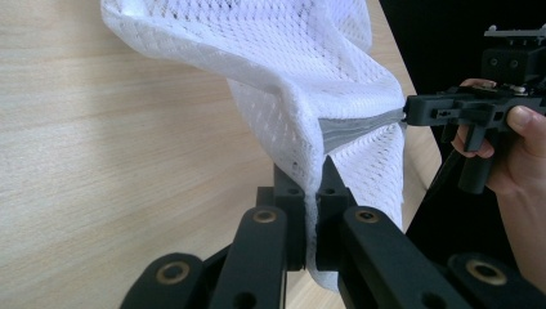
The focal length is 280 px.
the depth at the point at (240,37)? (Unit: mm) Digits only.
182

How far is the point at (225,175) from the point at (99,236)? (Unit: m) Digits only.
0.068

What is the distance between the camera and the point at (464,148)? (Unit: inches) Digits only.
10.2

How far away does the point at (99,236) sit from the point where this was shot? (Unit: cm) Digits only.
10.8

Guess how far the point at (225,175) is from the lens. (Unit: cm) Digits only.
15.8

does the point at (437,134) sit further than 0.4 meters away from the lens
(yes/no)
Yes.

